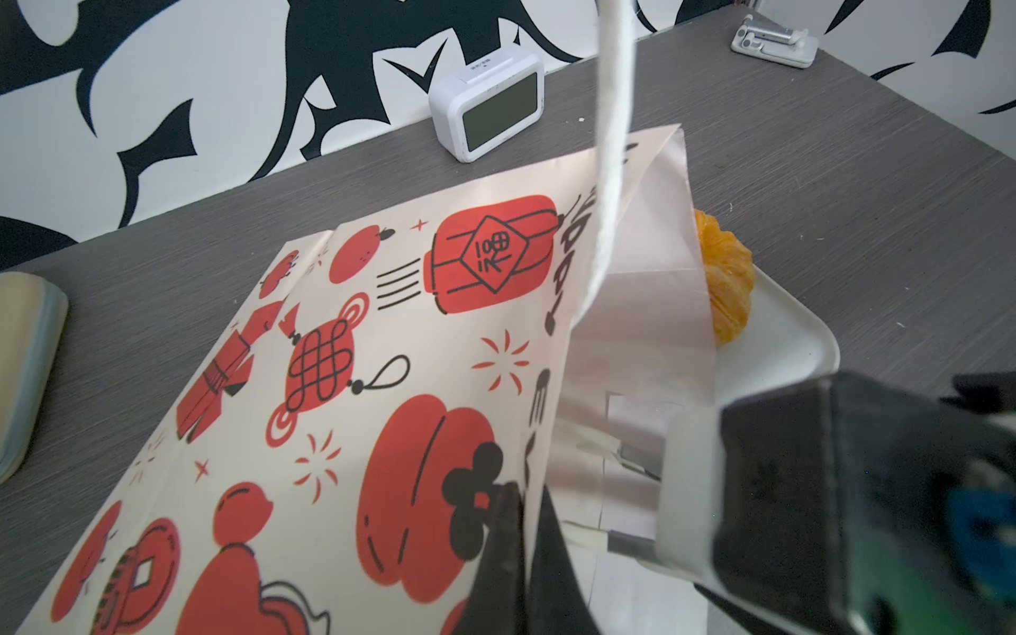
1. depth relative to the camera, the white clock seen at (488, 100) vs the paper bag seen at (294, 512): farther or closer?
Farther.
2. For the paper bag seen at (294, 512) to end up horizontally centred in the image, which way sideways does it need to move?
Right.
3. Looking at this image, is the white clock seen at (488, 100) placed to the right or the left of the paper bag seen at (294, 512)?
Right.
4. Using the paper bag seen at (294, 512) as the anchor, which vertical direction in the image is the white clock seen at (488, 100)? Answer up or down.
Up.
